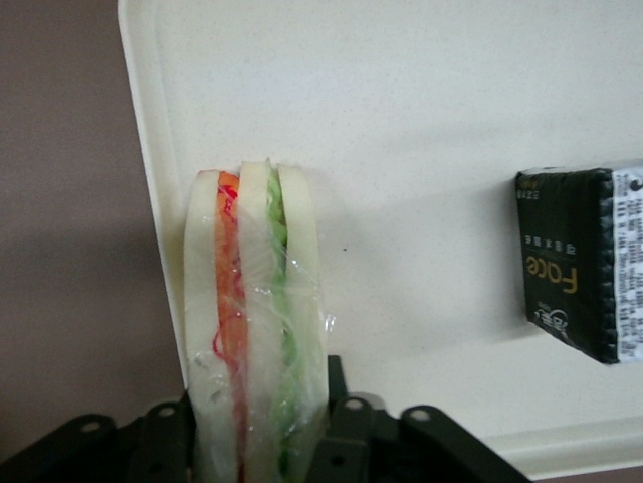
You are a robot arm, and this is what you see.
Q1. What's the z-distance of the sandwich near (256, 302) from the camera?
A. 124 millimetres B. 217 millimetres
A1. A

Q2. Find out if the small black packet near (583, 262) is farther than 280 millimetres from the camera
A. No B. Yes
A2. A

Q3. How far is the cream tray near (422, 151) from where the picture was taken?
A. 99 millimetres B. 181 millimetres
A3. B

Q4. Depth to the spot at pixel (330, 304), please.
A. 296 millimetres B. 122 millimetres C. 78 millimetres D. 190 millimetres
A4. D

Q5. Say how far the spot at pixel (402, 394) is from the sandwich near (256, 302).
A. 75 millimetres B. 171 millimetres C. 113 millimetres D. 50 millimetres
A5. C

